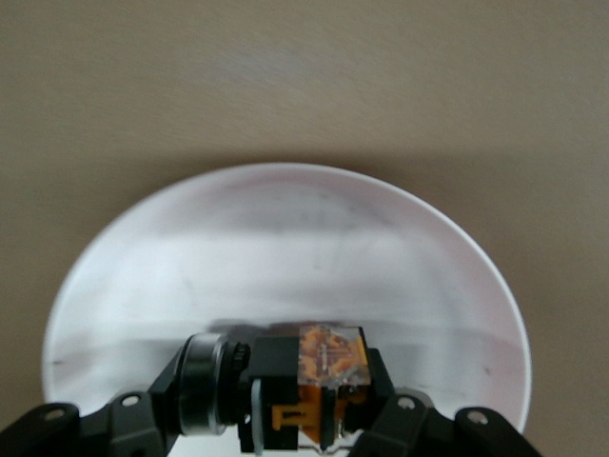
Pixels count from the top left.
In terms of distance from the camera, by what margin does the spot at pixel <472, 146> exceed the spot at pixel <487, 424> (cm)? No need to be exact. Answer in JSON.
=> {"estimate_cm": 4}
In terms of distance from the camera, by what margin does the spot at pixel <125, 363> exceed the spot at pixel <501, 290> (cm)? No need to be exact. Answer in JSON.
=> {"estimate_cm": 2}
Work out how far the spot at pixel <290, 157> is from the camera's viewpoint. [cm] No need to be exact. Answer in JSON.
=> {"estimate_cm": 14}
